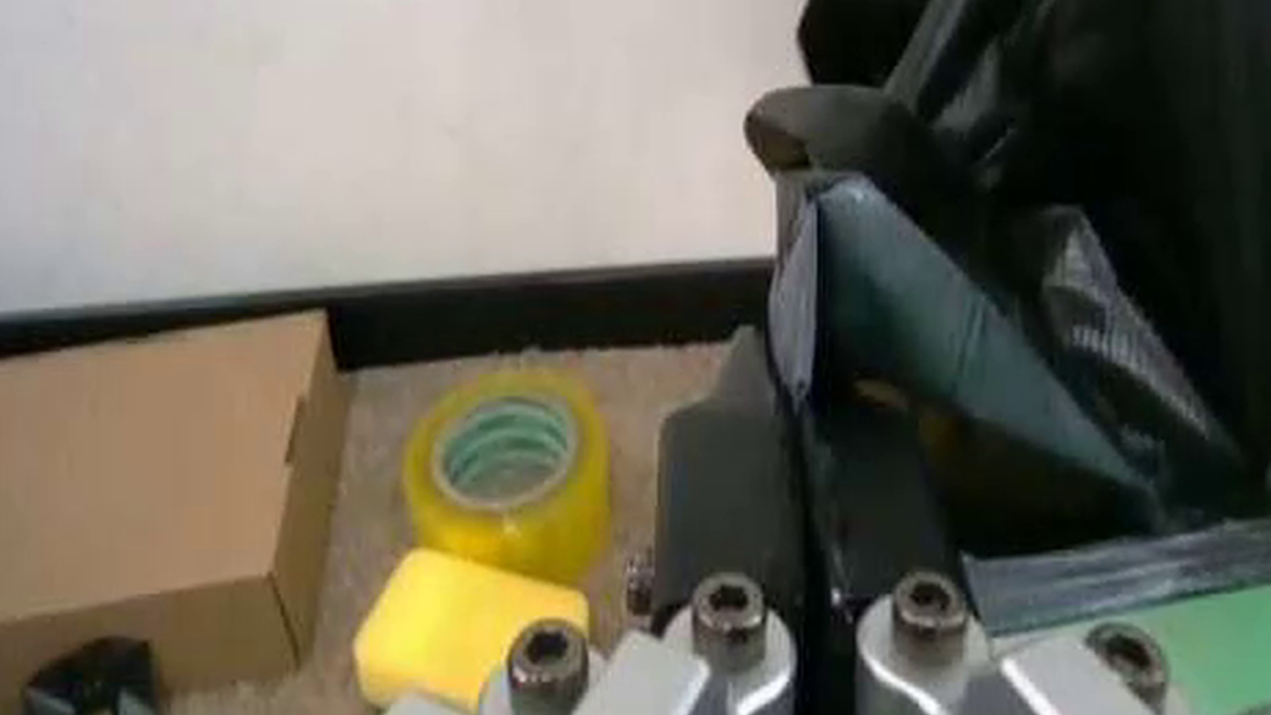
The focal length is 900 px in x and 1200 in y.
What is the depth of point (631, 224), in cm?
55.8
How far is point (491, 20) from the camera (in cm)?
50.8
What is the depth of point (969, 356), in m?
0.129
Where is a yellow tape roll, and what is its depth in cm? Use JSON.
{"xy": [507, 457], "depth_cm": 49.9}
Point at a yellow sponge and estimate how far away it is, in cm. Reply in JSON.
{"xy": [452, 614], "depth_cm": 40.5}
